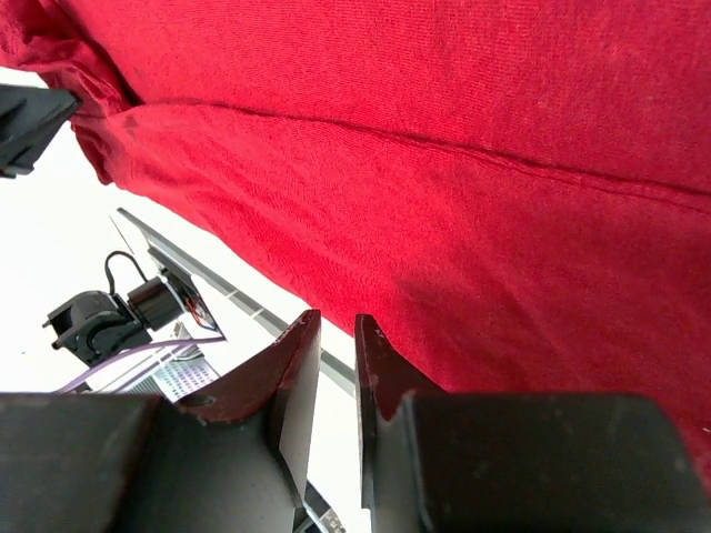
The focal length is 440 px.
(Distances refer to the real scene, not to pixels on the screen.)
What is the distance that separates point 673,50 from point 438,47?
47 mm

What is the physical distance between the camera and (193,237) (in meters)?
0.40

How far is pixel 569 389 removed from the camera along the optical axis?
0.406 feet

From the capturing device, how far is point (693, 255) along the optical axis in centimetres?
7.9

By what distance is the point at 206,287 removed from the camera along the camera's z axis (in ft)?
1.57

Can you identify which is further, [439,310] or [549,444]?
[439,310]

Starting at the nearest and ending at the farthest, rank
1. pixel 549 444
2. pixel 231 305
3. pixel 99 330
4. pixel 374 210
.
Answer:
pixel 549 444
pixel 374 210
pixel 231 305
pixel 99 330

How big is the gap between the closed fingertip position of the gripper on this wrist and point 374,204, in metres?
0.04

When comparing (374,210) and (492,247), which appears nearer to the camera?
(492,247)

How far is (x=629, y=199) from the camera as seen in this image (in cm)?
8.1

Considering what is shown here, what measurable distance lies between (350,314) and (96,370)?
0.47 meters

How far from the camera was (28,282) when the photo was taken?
2.506 feet

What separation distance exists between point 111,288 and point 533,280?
59.8 centimetres

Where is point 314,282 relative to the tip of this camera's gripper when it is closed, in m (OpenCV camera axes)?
(-0.013, -0.012, 0.058)

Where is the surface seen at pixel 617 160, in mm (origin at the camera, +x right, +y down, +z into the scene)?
(50, -22, 83)

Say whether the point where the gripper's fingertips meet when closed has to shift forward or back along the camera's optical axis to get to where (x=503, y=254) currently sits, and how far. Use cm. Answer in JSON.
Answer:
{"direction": "back", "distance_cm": 3.4}

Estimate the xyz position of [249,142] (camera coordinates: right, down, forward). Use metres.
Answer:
(-0.045, -0.055, 0.184)

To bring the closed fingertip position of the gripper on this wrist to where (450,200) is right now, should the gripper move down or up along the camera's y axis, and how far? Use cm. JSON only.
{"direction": "up", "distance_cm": 3.6}

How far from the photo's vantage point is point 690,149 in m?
0.07

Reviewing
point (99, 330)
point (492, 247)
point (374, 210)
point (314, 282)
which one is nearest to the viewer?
point (492, 247)

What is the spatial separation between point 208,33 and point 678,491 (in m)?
0.20

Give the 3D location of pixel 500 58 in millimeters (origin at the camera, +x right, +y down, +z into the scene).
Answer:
(30, -44, 88)

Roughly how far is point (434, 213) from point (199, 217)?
0.712ft

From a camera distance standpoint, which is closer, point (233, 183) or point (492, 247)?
point (492, 247)

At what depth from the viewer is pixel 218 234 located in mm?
274

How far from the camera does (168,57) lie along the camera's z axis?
8.40 inches

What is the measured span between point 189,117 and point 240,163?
1.33 inches
